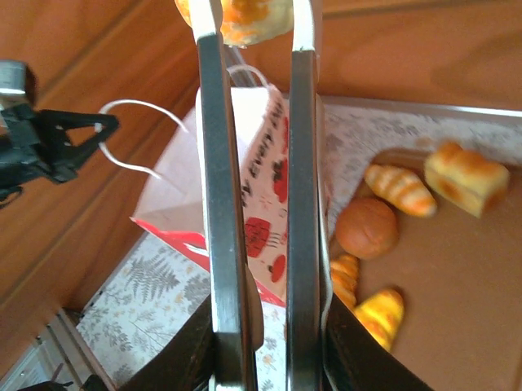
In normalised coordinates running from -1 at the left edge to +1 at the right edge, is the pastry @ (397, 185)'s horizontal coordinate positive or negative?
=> positive
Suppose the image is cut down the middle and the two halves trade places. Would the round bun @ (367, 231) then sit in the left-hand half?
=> yes
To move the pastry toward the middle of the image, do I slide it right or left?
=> left
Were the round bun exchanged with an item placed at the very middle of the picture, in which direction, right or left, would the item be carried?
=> right
